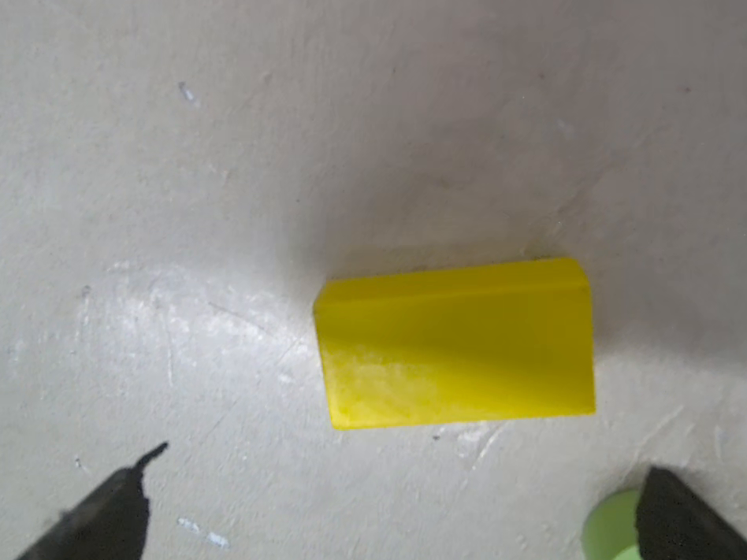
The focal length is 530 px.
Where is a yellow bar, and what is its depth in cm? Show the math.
Position in the image: (455, 344)
Endpoints: (318, 353), (593, 335)
Span in pixels = √((593 − 318)² + (353 − 335)²) = 276 px
Actual span ≈ 6.0 cm
Depth = focal length × actual span / span in pixels = 530 × 6.0 / 276 = 11.5 cm
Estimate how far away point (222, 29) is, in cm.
12.1
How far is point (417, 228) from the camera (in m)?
0.13
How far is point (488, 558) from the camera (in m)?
0.15
